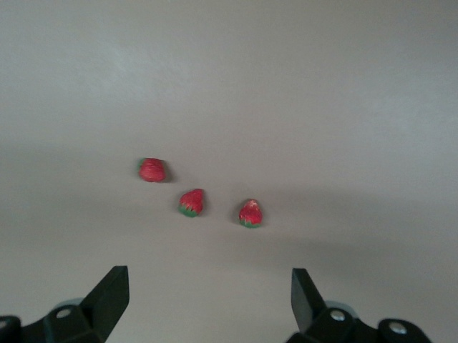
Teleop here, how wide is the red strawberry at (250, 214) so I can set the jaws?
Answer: approximately 2.9 cm
